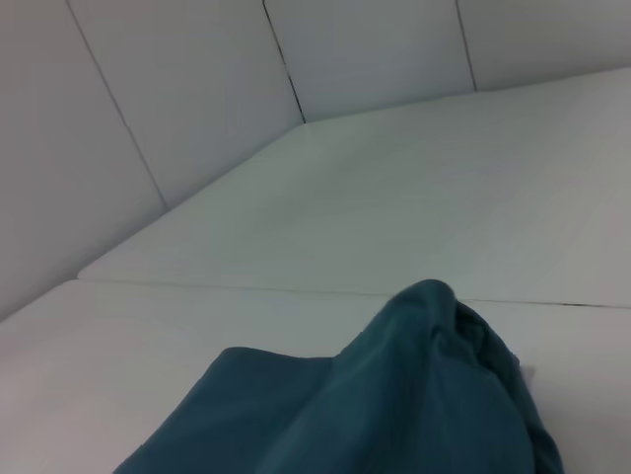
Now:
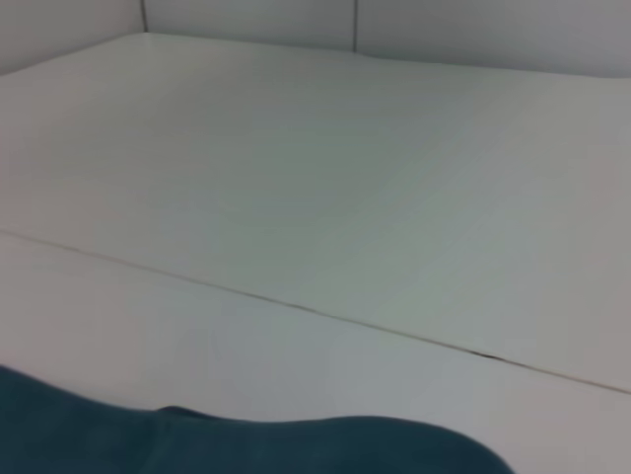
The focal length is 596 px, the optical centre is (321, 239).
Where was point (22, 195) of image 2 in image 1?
[237, 262]
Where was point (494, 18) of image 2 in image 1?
[592, 27]
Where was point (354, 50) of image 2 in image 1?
[475, 90]
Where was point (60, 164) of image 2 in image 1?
[258, 237]
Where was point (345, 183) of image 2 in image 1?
[463, 203]
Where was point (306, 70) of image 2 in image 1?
[432, 118]
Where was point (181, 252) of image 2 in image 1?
[344, 277]
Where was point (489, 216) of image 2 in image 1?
[584, 202]
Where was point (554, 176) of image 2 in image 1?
out of view
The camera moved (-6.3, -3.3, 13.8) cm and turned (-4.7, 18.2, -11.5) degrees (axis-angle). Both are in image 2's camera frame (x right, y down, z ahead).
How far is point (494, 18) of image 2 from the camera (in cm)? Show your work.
In image 1: (592, 27)
Lens distortion: small
With the camera's turn undone = (592, 27) rotated by (4.7, -18.2, 11.5) degrees = (429, 31)
Shift in x = 429 - 494 = -65 px
Pixels from centre = 429 - 321 = 108 px
Depth = (focal length * move right - pixels from centre * move ahead) / shift = (596 * (-6.3) - 108 * 13.8) / (-65) = (-3754.8 - 1490.4) / (-65) = -5245.2 / (-65) = 80.7 cm
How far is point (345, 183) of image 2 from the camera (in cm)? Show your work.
In image 1: (463, 203)
Lens distortion: small
With the camera's turn undone = (463, 203) rotated by (4.7, -18.2, 11.5) degrees = (282, 165)
Shift in x = 282 - 345 = -63 px
Pixels from centre = 282 - 321 = -39 px
Depth = (focal length * move right - pixels from centre * move ahead) / shift = (596 * (-6.3) - (-39) * 13.8) / (-63) = (-3754.8 - (-538.2)) / (-63) = -3216.6 / (-63) = 51.1 cm
